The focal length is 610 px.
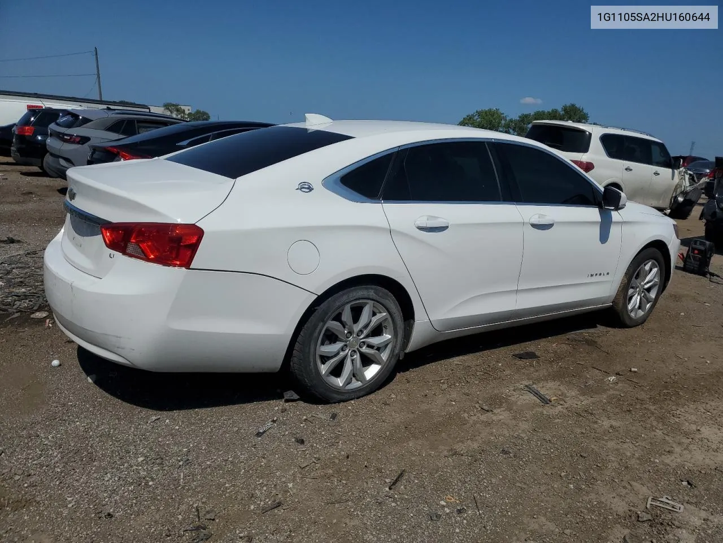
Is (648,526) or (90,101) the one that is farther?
(90,101)

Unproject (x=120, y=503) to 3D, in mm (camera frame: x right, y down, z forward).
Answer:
(-1073, 1030, 2701)

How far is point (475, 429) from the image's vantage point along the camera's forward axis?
11.7 ft

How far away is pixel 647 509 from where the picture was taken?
9.63 ft

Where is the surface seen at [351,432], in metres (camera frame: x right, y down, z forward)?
(-0.06, 0.91, 3.42)

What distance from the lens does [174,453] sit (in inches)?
122

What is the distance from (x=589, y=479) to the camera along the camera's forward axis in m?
3.15

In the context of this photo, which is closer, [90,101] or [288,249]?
[288,249]

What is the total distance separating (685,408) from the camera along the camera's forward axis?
408 centimetres

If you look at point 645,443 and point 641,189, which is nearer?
point 645,443

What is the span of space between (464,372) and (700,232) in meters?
10.2

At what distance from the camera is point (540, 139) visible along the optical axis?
1186cm

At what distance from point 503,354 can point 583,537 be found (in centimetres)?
212

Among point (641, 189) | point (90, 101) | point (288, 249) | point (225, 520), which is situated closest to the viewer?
point (225, 520)

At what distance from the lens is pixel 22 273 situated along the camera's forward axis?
554cm

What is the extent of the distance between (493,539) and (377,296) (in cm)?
151

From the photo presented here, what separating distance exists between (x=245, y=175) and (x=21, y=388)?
6.25 feet

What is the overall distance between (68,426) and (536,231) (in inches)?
129

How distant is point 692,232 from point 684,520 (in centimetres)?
1083

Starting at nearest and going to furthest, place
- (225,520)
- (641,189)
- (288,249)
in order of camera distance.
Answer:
1. (225,520)
2. (288,249)
3. (641,189)

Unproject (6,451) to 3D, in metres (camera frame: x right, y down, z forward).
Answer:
(-1.77, 0.90, 3.03)

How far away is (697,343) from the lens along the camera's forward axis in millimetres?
5406

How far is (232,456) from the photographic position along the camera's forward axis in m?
3.12
